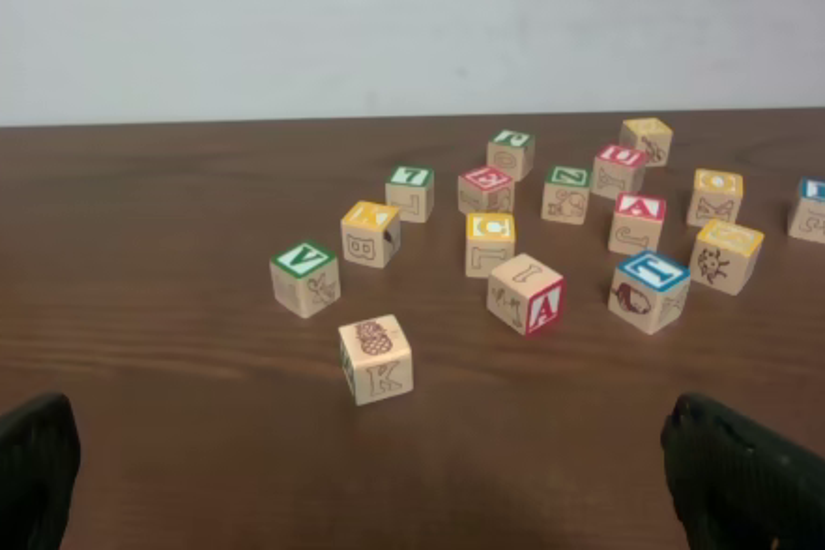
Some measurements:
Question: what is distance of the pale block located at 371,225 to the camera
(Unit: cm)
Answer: That's 39.1 cm.

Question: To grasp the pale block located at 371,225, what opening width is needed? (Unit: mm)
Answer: 37 mm or so.

